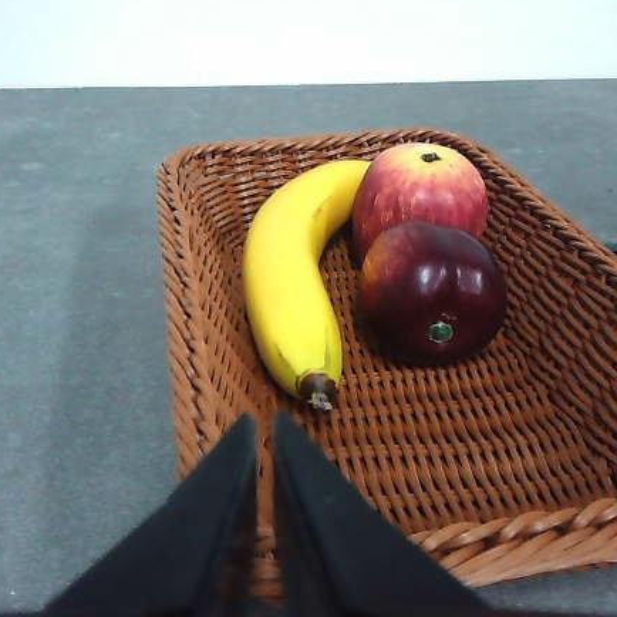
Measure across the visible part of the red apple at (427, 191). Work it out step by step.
Real size ~ 6.5 cm
Endpoints: (354, 203), (483, 183)
Apparent size = sqrt((483 - 354)**2 + (203 - 183)**2) = 131 px
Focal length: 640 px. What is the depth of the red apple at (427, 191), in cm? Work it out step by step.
Depth = focal length * real size / apparent size = 640 * 6.5 / 131 = 31.8 cm
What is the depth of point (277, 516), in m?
0.109
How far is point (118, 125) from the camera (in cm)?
59.2
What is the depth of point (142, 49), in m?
0.657
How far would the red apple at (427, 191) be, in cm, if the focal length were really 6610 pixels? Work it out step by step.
Depth = focal length * real size / apparent size = 6610 * 6.5 / 131 = 328.0 cm
